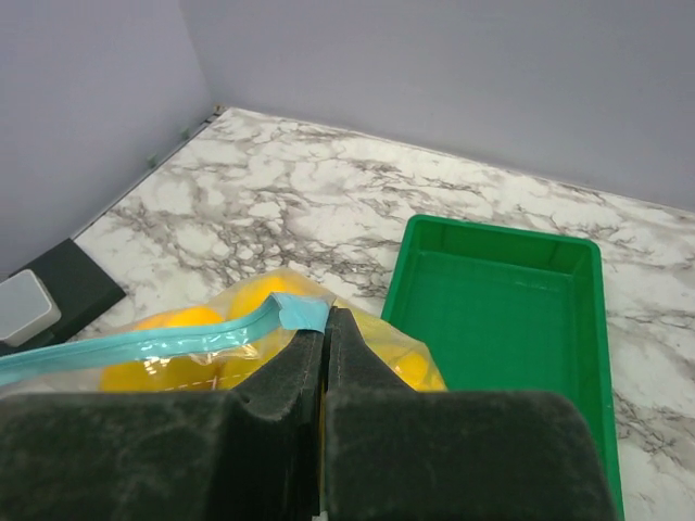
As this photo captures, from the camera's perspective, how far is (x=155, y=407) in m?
0.032

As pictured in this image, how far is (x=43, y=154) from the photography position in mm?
684

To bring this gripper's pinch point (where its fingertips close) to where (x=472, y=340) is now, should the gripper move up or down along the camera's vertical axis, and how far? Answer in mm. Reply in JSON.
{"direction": "down", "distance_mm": 77}

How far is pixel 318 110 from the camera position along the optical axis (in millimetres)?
859

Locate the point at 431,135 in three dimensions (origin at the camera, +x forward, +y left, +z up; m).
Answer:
(0.780, -0.148, 0.236)

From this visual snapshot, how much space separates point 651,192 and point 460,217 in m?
0.303

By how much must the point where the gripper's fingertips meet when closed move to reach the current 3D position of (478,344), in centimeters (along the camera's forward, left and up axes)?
(38.0, -16.4, -8.1)

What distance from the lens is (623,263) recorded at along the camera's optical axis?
23.42 inches

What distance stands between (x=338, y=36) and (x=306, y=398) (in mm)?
768

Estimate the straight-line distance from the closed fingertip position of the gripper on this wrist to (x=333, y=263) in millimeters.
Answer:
485

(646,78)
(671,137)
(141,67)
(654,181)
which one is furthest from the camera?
(141,67)

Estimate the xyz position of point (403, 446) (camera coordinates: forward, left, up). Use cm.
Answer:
(3.0, -0.4, -1.3)

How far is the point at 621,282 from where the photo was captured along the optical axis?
57.4 centimetres

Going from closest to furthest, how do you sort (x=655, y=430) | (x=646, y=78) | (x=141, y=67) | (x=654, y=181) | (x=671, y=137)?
(x=655, y=430) < (x=646, y=78) < (x=671, y=137) < (x=654, y=181) < (x=141, y=67)

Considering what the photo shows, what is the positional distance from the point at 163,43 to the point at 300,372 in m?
0.924

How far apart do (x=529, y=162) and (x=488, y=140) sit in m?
0.079

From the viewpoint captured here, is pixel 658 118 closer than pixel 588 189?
Yes

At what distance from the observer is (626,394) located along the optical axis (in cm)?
47.8

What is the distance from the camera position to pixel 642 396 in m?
0.475

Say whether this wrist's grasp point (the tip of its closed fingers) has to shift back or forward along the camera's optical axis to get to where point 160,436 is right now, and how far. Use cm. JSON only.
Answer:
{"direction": "back", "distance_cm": 11.8}

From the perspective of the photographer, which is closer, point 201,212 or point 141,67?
point 201,212

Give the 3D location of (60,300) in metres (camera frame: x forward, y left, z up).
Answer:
(0.594, 0.410, -0.052)

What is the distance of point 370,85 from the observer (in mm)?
762

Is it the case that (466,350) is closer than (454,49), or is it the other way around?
(466,350)

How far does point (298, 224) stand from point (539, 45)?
43.7cm

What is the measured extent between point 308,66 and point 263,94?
14.9cm

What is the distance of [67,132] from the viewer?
70.7 cm
